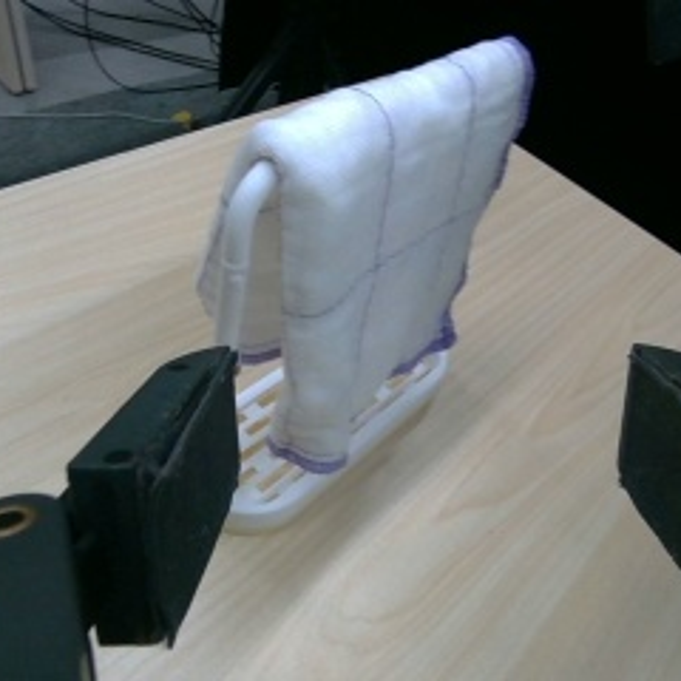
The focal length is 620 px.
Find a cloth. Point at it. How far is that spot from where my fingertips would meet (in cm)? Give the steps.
Where the fingertips would meet: at (439, 375), depth ≈ 11.2 cm
Cloth: at (384, 151), depth ≈ 17.3 cm
Forward = object depth − fingertip depth = 17.3 − 11.2 = 6.1 cm
Right of the fingertips ≈ -0.9 cm
Down from the fingertips ≈ -5.9 cm
Distance = √(forward² + right² + down²) = √(6.1² + (-0.9)² + (-5.9)²) = 8.5 cm
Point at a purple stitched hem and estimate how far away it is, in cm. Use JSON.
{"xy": [319, 466], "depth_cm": 24.1}
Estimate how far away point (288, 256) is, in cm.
16.8
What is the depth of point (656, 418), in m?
0.088
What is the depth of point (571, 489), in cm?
34.7
